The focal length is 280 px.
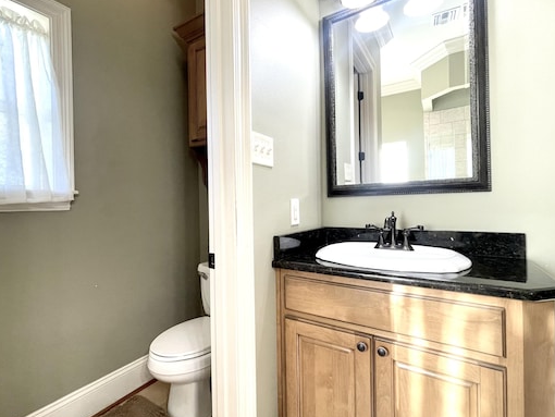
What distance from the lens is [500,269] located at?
39.8 inches

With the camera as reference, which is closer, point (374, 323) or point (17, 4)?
point (374, 323)

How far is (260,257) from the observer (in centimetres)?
109

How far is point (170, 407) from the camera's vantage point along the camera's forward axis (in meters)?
1.48

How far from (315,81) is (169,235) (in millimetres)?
1402

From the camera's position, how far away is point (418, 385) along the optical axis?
3.06 ft

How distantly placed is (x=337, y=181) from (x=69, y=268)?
153cm

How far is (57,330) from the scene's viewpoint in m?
1.35

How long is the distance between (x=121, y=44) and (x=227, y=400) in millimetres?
1991

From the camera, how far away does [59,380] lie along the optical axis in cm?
135

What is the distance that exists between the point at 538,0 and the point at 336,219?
3.88 ft

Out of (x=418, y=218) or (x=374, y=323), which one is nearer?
(x=374, y=323)

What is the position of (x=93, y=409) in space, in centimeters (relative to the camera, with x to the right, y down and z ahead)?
(-102, 111, 146)

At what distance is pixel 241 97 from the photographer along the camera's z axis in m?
0.97

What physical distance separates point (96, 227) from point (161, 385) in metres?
1.10

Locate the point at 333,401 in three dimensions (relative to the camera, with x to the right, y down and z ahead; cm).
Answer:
(20, 71, 107)

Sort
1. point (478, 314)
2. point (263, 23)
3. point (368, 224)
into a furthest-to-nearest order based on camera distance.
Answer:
point (368, 224) → point (263, 23) → point (478, 314)

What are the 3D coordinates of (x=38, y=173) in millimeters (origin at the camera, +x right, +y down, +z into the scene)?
(-1160, -170, 1236)

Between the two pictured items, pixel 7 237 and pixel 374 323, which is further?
pixel 7 237

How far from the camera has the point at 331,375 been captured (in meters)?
1.07

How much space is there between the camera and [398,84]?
142 cm

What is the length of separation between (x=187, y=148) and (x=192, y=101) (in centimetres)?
39

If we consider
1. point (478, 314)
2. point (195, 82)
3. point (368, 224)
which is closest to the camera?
point (478, 314)
